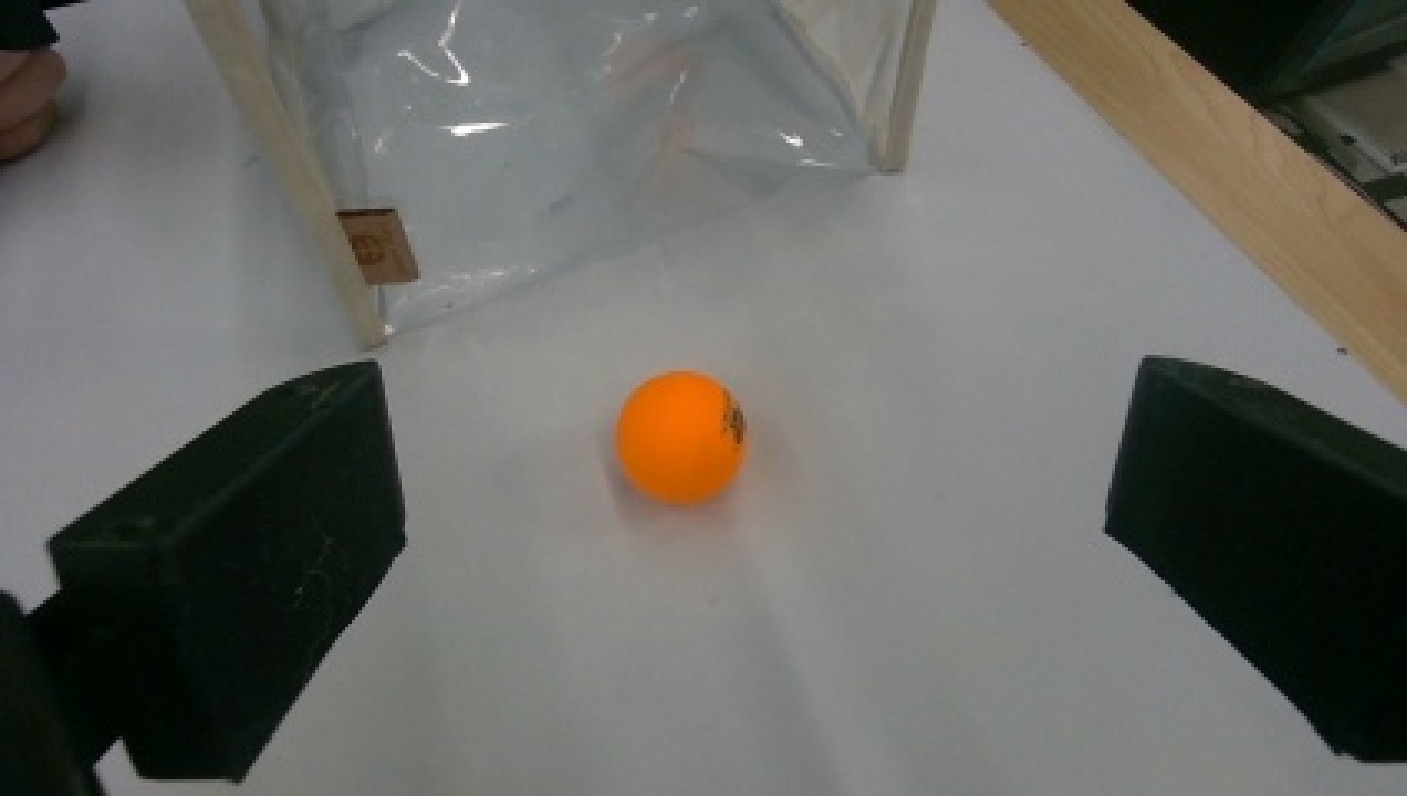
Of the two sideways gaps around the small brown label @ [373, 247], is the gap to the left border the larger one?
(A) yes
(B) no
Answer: B
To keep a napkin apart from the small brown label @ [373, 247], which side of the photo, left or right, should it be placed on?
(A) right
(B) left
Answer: A
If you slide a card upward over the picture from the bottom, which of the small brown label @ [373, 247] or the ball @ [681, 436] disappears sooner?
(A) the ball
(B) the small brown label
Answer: A
